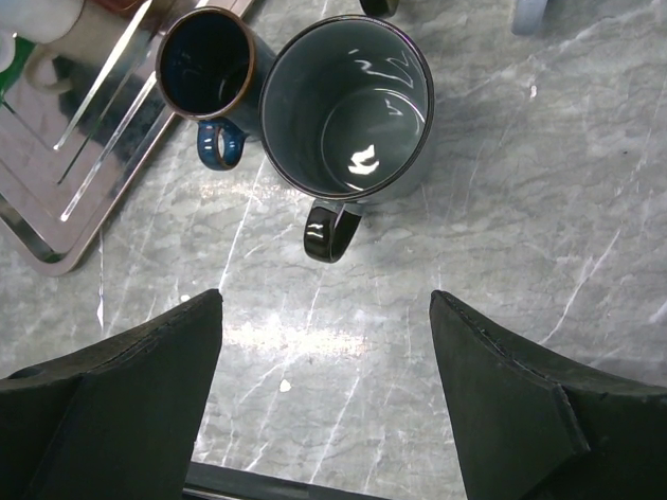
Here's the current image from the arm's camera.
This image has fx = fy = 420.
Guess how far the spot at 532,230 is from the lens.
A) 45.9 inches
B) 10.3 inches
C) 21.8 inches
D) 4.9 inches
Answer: B) 10.3 inches
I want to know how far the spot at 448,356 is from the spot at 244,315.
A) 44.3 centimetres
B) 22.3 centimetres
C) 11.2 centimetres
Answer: B) 22.3 centimetres
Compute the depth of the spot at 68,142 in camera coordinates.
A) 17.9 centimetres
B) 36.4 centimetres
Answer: B) 36.4 centimetres
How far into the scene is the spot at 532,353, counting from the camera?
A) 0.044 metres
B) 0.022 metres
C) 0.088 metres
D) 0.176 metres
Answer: C) 0.088 metres
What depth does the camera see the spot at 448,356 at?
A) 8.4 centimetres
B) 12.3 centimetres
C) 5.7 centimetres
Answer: B) 12.3 centimetres
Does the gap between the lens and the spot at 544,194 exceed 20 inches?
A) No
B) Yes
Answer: A) No
